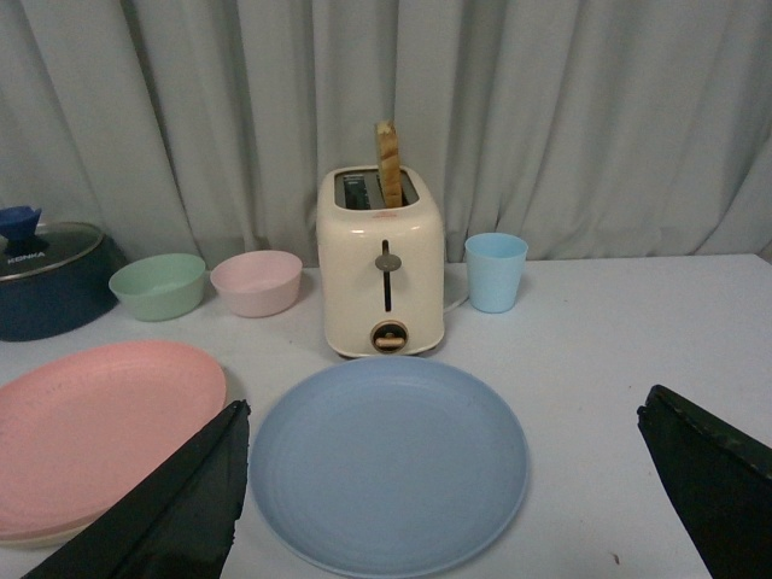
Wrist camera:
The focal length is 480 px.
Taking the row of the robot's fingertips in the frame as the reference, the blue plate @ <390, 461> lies below it.
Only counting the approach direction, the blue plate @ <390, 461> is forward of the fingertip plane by 20.7 centimeters.
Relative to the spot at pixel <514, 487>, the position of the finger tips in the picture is higher.
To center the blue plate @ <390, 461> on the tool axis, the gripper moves 0.6 centimeters left and 25.7 centimeters down.
